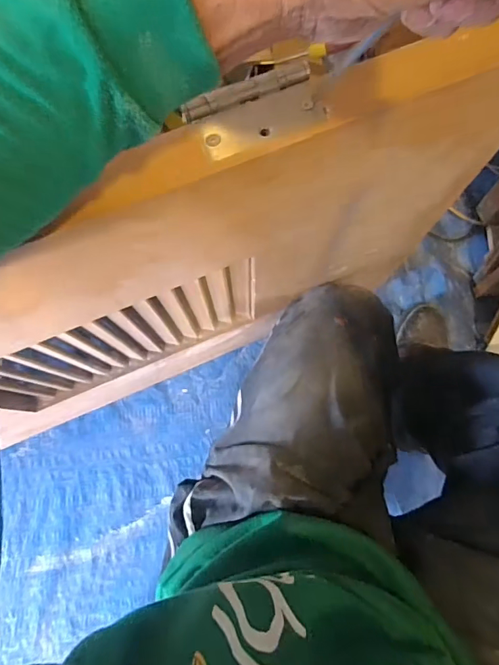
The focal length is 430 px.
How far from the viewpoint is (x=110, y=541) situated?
846mm

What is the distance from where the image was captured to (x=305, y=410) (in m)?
0.55

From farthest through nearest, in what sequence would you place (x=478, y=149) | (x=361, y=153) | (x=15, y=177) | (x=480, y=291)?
(x=480, y=291)
(x=478, y=149)
(x=361, y=153)
(x=15, y=177)

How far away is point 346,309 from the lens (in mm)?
606

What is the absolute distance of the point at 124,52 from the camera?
0.512 ft

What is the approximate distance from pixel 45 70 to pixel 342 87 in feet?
0.68

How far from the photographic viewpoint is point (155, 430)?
0.86 m

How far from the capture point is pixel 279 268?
51.4 centimetres

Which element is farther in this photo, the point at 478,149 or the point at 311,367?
the point at 311,367

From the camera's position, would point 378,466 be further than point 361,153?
Yes

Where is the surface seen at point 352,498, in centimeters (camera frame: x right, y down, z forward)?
(11.7, 18.7, 52.3)

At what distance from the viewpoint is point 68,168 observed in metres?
0.19

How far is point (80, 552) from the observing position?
2.772 feet

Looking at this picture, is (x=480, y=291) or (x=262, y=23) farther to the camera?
(x=480, y=291)

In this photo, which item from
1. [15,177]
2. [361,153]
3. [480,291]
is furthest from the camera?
[480,291]

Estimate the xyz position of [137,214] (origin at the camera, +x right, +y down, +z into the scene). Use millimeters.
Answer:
(-81, -86, 303)

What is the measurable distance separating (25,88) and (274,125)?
0.17 metres

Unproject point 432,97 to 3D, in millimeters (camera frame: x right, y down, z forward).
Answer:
(131, -167, 294)

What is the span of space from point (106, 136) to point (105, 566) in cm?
86.3

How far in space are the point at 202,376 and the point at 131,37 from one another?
740mm

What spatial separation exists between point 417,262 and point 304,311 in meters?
0.40

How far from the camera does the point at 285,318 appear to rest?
664mm

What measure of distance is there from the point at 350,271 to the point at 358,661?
468 mm
